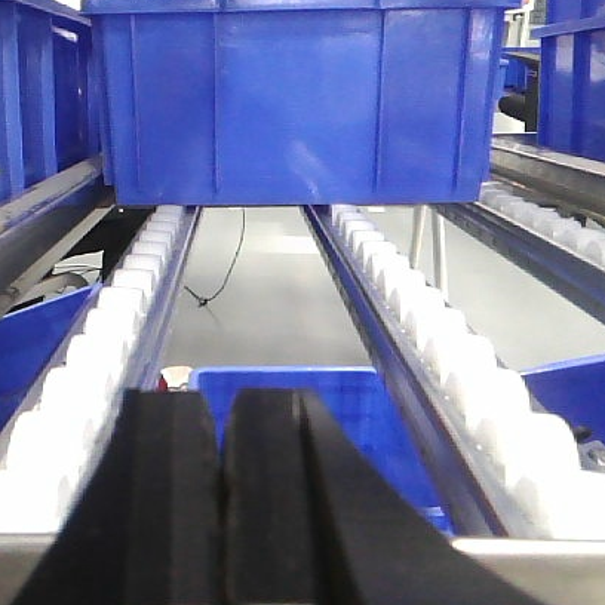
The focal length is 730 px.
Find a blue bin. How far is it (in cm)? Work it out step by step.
Location: (319, 97)
Edges: (105, 100), (492, 94)
Apparent size = √((492 − 105)² + (100 − 94)²) = 387 px
Physical size ≈ 32.4 cm
Depth = focal length × physical size / apparent size = 730 × 32.4 / 387 = 61.1 cm
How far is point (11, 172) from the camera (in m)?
0.560
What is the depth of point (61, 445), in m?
0.248
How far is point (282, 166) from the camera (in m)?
0.635
